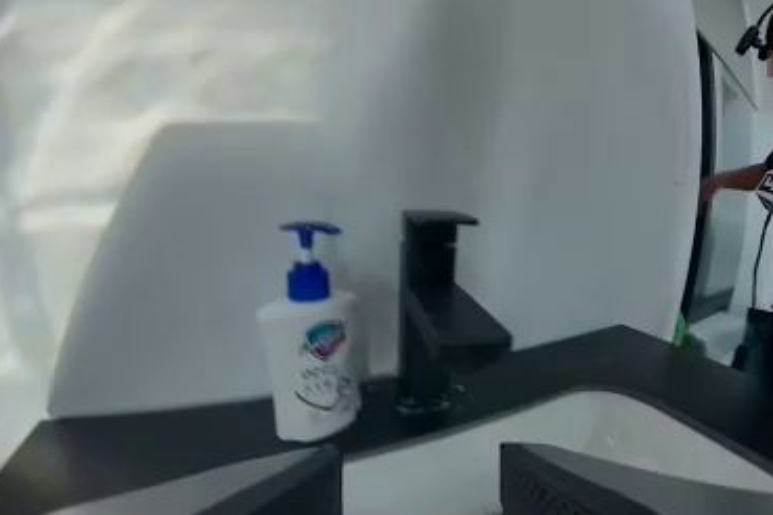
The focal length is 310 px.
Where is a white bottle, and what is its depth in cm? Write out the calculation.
Location: (308, 325)
Opposite edges: (263, 334), (351, 328)
Size in pixels = sqrt((351 - 263)^2 + (334 - 328)^2) = 88 px
True size ≈ 6.3 cm
Depth = focal length * true size / size in pixels = 310 * 6.3 / 88 = 22.2 cm
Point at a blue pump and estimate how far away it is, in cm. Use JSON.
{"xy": [308, 281], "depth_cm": 21.4}
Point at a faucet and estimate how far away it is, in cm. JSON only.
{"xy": [449, 333], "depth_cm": 16.4}
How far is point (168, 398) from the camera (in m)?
0.251
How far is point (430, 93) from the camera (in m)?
0.280
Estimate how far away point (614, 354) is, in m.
0.403
